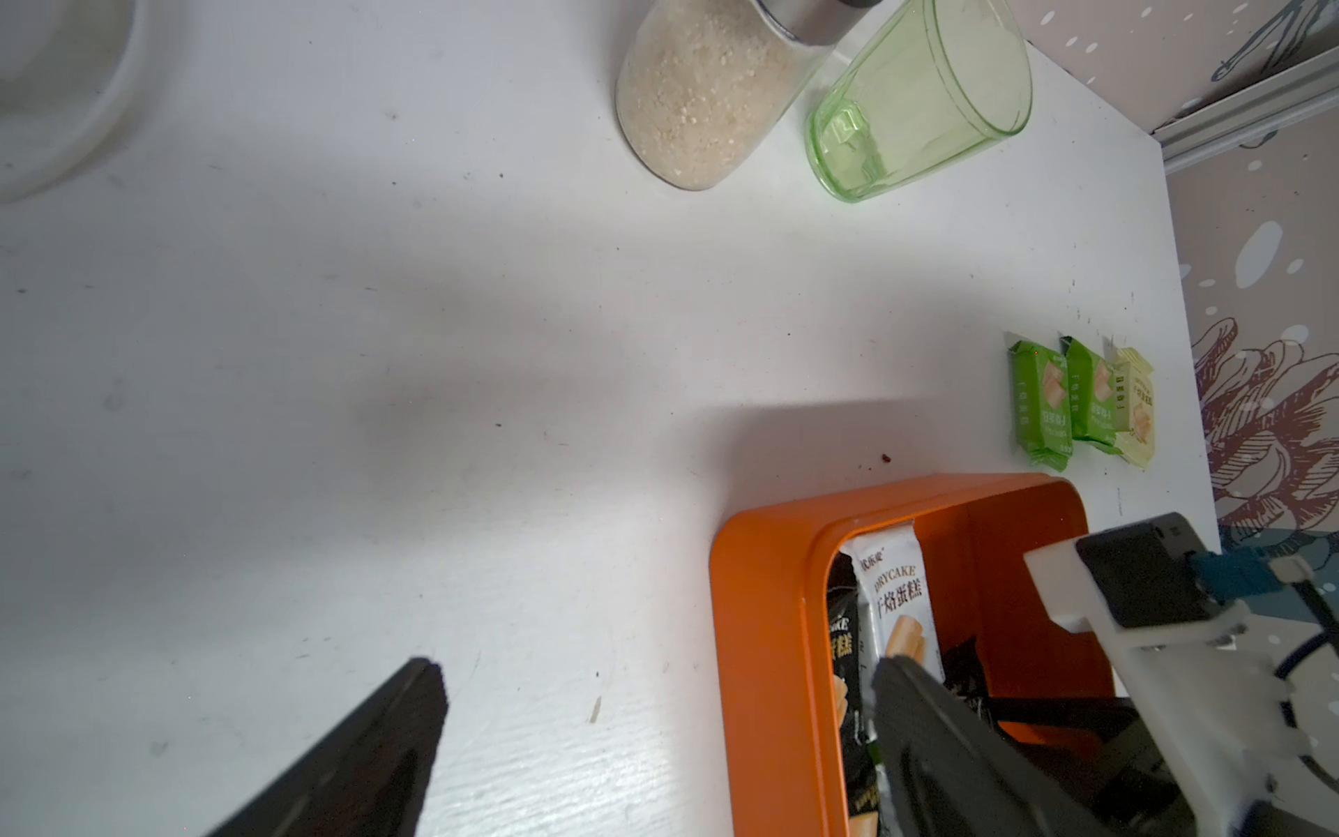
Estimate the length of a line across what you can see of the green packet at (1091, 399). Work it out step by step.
Physical size ~ 7.3 cm
Edges: (1085, 346), (1098, 448)
Size in the image = sqrt((1098 - 1085)**2 + (448 - 346)**2) = 103 px
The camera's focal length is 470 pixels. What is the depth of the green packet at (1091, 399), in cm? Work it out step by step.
Distance from the camera = focal length * physical size / size in the image = 470 * 7.3 / 103 = 33.3 cm
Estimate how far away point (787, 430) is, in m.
0.225
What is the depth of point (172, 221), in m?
0.130
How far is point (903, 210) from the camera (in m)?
0.290
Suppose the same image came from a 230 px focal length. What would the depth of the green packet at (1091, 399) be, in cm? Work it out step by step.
Distance from the camera = focal length * physical size / size in the image = 230 * 7.3 / 103 = 16.3 cm
